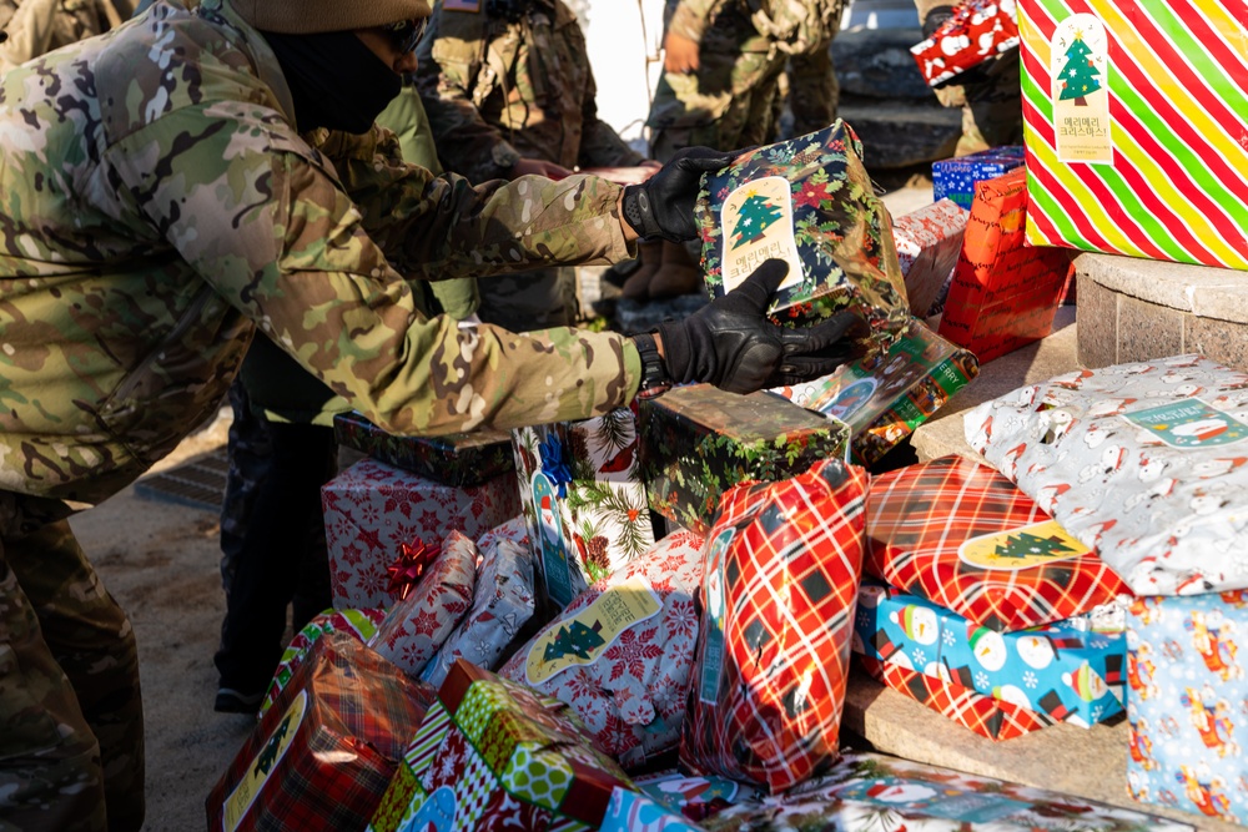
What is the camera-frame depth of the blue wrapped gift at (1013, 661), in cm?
163.2
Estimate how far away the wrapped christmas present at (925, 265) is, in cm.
261.5
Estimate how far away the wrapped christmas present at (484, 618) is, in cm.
228.7
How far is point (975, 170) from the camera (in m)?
3.104
